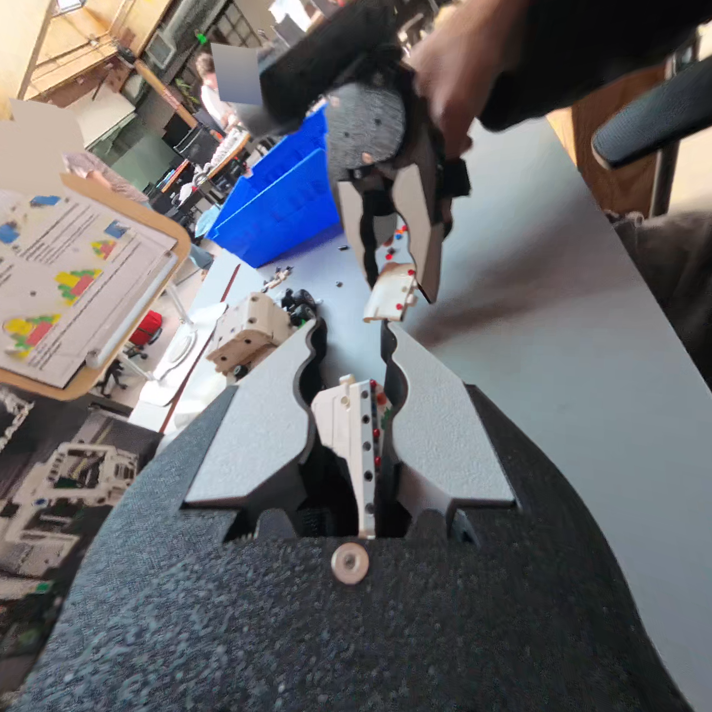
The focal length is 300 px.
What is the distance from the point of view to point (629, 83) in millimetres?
585

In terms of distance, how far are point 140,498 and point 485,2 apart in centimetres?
31.1

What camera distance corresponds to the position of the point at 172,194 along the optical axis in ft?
15.117

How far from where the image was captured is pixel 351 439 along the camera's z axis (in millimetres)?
180

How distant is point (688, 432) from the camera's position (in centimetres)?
14.4

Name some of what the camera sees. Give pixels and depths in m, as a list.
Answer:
- block [389, 293]: 0.262 m
- white panel assembly [358, 435]: 0.179 m
- stand [77, 277]: 0.440 m

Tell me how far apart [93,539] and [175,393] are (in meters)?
0.232

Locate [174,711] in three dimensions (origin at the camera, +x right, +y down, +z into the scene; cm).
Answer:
(-2.2, 4.3, 3.6)

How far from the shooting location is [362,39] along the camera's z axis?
0.166 meters

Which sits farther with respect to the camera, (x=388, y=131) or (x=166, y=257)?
(x=166, y=257)

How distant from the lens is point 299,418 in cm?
8.3

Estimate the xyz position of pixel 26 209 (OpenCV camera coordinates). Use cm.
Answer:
(-48.7, -21.7, 44.2)

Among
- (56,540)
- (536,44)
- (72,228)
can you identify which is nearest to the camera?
(536,44)

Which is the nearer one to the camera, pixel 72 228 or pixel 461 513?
pixel 461 513

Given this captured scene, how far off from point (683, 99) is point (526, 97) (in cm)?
19.2

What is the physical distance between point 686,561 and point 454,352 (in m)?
0.159

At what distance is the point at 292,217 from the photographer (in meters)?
0.491

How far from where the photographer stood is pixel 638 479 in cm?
14.6
